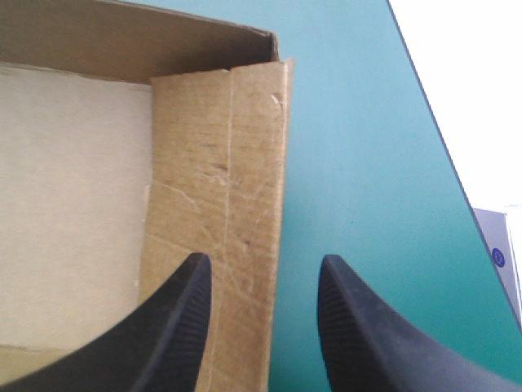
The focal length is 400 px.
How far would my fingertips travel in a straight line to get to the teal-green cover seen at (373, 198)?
5.9 in
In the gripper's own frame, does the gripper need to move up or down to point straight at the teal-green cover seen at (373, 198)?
down
